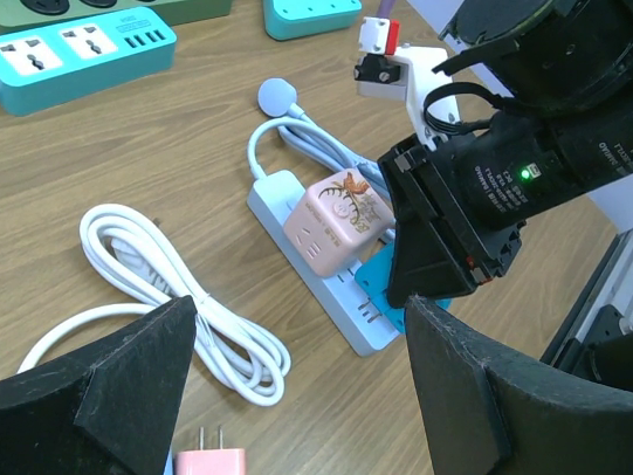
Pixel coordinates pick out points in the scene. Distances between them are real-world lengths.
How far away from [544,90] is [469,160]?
0.07 meters

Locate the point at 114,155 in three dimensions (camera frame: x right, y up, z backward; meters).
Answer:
(-0.165, 0.067, -0.375)

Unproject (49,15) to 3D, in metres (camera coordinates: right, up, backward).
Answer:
(-0.221, 0.184, -0.384)

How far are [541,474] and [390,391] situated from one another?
1.072ft

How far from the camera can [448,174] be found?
260 millimetres

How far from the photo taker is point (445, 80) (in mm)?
261

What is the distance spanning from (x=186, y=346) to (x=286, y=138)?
340 mm

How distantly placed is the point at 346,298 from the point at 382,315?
0.107 ft

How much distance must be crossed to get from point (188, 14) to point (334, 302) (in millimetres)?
342

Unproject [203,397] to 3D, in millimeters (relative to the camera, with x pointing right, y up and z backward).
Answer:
(-78, -110, -310)

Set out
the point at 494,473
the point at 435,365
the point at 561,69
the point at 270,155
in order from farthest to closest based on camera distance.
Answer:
the point at 270,155, the point at 561,69, the point at 435,365, the point at 494,473

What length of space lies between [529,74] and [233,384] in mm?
248

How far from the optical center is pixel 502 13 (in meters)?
0.18

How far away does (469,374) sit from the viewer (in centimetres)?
8.9

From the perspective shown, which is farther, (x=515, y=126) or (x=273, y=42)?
(x=273, y=42)

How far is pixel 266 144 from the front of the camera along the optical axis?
45.2 centimetres

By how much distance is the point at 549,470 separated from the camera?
0.06 m

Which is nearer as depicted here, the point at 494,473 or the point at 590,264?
the point at 494,473

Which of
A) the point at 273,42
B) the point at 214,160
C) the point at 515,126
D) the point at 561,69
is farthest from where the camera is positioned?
the point at 273,42

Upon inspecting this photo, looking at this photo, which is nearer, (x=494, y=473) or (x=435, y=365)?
(x=494, y=473)

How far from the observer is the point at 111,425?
0.09m

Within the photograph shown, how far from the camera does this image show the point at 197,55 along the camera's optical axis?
47.4 cm

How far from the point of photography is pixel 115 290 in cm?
32.1
